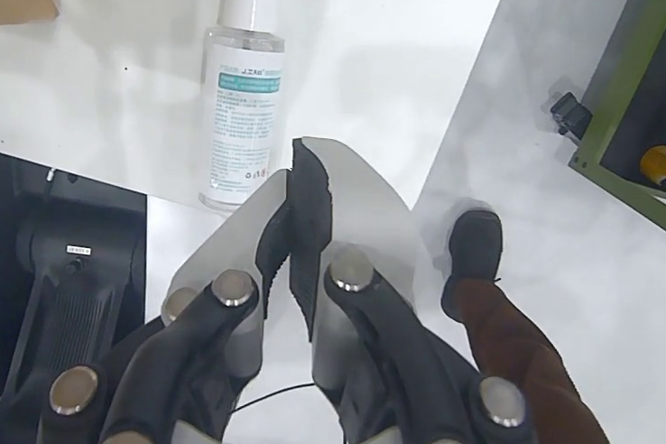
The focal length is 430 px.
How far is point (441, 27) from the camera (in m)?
0.230
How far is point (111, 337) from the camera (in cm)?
74.4
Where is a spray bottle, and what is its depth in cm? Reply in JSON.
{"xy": [244, 55], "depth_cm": 20.9}
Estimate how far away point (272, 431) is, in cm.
120.6
